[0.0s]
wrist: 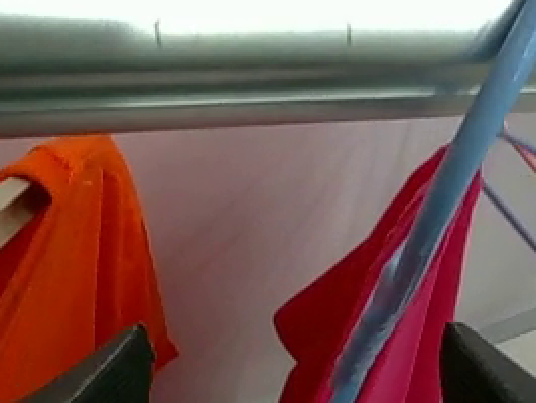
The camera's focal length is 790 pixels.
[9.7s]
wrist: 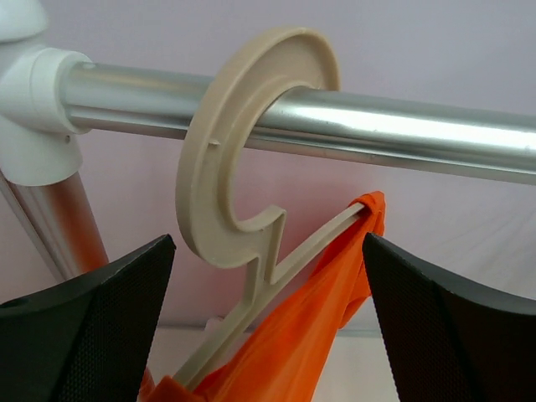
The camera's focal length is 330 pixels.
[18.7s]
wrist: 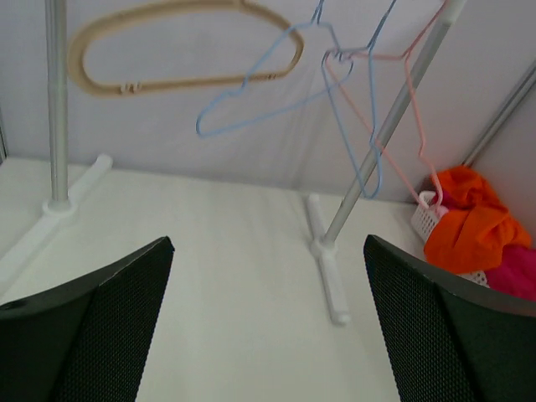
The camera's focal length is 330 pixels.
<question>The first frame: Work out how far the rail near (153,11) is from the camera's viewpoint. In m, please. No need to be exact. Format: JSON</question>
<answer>{"result_m": 0.07}</answer>
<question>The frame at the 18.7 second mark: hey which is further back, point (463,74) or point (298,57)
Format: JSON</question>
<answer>{"result": "point (463,74)"}</answer>
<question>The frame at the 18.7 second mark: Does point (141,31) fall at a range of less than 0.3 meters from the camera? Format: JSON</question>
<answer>{"result": false}</answer>
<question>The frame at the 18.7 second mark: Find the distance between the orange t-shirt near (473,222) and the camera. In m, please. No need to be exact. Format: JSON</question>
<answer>{"result_m": 0.74}</answer>
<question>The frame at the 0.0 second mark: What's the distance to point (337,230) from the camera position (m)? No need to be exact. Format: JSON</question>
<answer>{"result_m": 0.51}</answer>
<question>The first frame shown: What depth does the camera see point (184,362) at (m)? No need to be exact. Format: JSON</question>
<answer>{"result_m": 0.53}</answer>
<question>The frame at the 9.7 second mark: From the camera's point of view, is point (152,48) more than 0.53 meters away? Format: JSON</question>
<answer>{"result": false}</answer>
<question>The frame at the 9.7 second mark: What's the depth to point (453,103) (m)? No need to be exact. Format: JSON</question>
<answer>{"result_m": 0.31}</answer>
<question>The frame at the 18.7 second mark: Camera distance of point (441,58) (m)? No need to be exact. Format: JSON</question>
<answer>{"result_m": 0.76}</answer>
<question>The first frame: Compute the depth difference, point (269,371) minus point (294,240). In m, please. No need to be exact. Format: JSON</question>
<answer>{"result_m": 0.10}</answer>
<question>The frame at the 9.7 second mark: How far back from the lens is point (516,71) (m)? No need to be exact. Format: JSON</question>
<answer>{"result_m": 0.29}</answer>
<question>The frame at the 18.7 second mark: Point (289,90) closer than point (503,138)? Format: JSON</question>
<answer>{"result": true}</answer>
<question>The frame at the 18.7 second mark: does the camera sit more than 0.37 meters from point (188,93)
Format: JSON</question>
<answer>{"result": true}</answer>
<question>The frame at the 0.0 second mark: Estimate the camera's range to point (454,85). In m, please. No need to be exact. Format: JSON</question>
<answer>{"result_m": 0.09}</answer>
